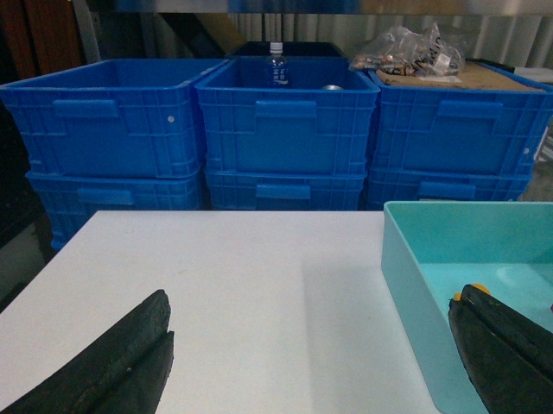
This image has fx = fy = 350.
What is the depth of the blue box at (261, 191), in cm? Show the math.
Actual size ≈ 29.1 cm
Endpoints: (209, 190), (359, 194)
Size in pixels = √((359 − 209)² + (194 − 190)²) = 150 px
Distance = focal length × actual size / size in pixels = 350 × 29.1 / 150 = 67.9 cm
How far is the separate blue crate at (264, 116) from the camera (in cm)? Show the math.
Actual size ≈ 28.8 cm
Endpoints: (204, 116), (370, 116)
Size in pixels = 370 − 204 = 166 px
Distance = focal length × actual size / size in pixels = 350 × 28.8 / 166 = 60.7 cm
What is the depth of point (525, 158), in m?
0.653
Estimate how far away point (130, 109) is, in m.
0.563
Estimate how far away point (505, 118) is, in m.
0.618
